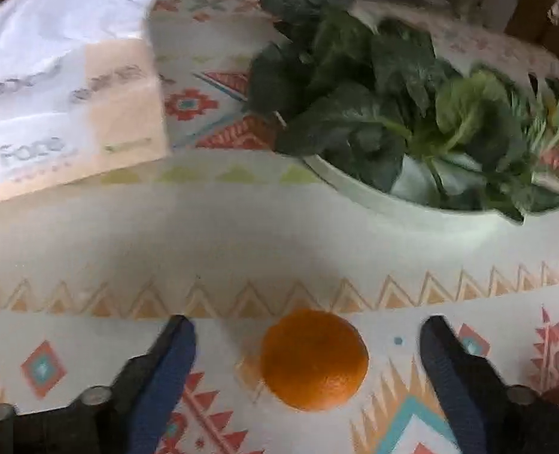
Operator: Depth order question: does the tablecloth at (203,238) come after the orange at (313,359) going away from the camera?
[A] Yes [B] No
Robot: A
Operator: Depth check: is the spot at pixel (523,12) in front of the spot at pixel (498,319) from the camera's point of view?
[A] No [B] Yes
Robot: A
Operator: Range to the spot at pixel (239,259)?
[A] 24.9 cm [B] 9.9 cm [C] 15.7 cm [D] 6.2 cm
Robot: C
Operator: I need to know which is nearer the camera, the spot at pixel (522,27) or the spot at pixel (95,192).
[A] the spot at pixel (95,192) [B] the spot at pixel (522,27)
Robot: A
Operator: Give the depth of the spot at pixel (248,3) relative to the camera.
[A] 55.6 cm [B] 32.0 cm
Robot: B
Operator: Estimate how far from the lens the spot at pixel (430,288) is.
[A] 52.1 cm [B] 28.6 cm [C] 15.7 cm
Robot: C
